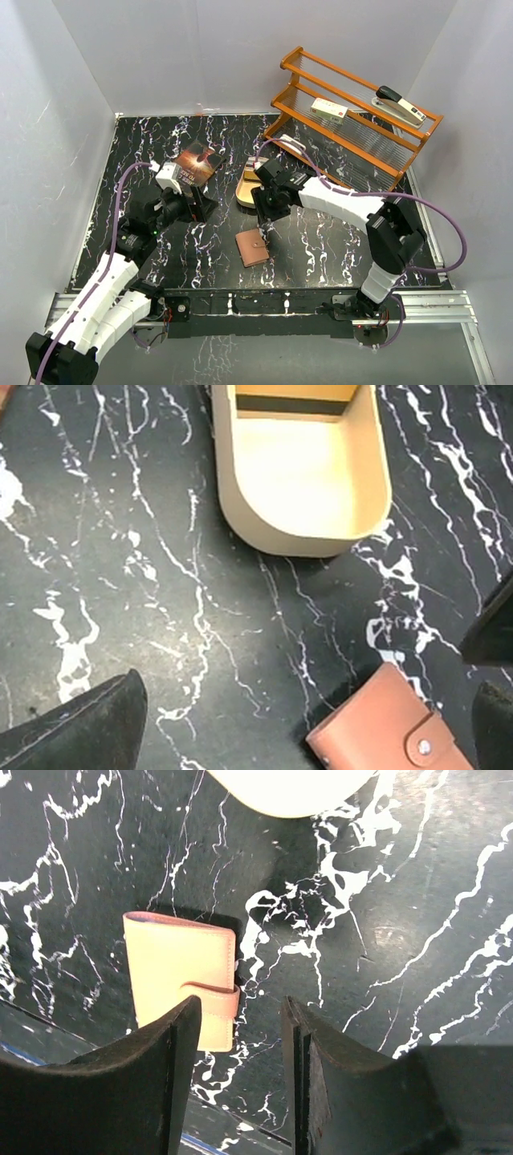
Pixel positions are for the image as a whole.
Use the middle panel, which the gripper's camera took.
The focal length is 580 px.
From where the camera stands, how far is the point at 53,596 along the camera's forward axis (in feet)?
1.025

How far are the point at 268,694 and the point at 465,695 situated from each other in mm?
146

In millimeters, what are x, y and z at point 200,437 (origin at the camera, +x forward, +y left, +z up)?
(374, 34, 88)

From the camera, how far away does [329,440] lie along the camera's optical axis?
15.75 inches

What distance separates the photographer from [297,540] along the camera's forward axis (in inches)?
13.07

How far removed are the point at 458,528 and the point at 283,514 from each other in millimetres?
147

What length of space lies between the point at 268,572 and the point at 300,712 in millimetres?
88

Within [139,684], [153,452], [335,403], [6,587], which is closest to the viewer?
[139,684]

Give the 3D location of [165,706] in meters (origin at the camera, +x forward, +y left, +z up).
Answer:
(0.313, 0.049, -0.070)

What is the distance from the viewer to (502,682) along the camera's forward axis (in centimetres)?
39.6

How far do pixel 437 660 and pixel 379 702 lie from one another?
0.231ft

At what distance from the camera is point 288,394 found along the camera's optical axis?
1.239ft

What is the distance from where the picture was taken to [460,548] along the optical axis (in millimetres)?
421

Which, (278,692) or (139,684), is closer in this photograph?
(139,684)

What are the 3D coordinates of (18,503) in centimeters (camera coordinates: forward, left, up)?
(32.2, 12.6, 3.9)

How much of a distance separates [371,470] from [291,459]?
0.054 meters

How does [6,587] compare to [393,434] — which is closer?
[6,587]

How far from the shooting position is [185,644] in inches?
12.90

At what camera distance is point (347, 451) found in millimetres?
393

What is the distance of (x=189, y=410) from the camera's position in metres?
0.377

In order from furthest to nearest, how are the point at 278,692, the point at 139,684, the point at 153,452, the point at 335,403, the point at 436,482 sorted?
the point at 436,482
the point at 335,403
the point at 153,452
the point at 278,692
the point at 139,684

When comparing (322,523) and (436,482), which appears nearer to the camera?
(322,523)

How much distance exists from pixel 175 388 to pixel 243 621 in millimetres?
156
